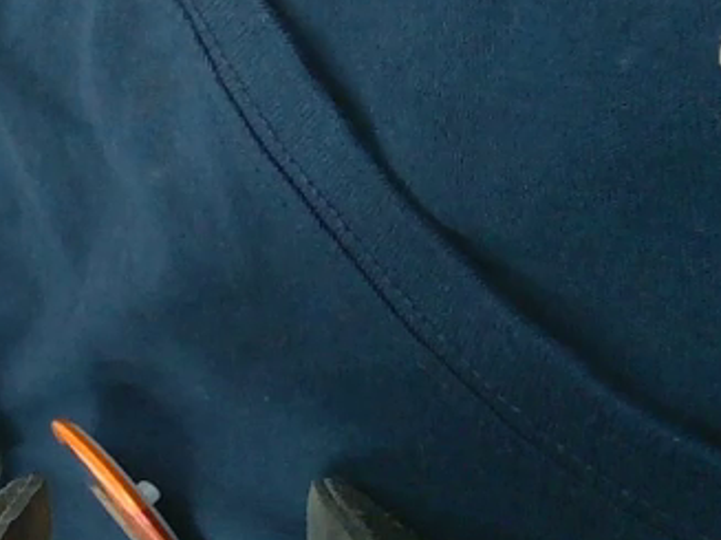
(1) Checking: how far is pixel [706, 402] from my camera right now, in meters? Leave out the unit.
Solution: 0.100
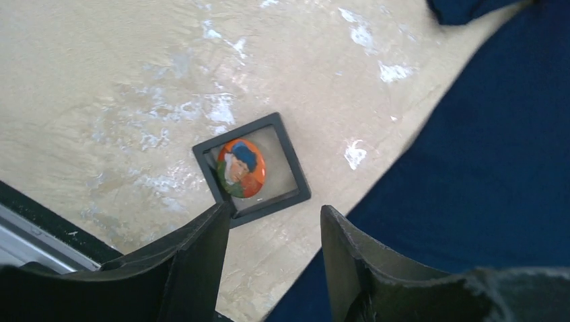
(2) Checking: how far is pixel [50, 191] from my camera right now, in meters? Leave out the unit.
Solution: 0.245
